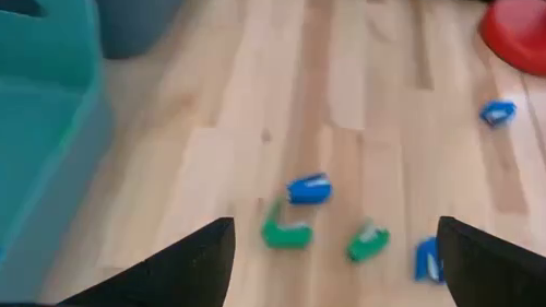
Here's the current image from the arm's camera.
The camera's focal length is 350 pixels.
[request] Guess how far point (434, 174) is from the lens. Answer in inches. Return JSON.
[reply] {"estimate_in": 14}
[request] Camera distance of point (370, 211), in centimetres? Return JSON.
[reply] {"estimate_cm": 33}
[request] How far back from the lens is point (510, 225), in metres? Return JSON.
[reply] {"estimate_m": 0.33}
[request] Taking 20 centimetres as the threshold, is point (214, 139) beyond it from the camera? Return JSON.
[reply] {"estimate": true}
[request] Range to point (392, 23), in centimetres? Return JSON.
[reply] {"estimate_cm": 48}
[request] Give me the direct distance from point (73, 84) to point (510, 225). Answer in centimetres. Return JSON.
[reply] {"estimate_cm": 45}
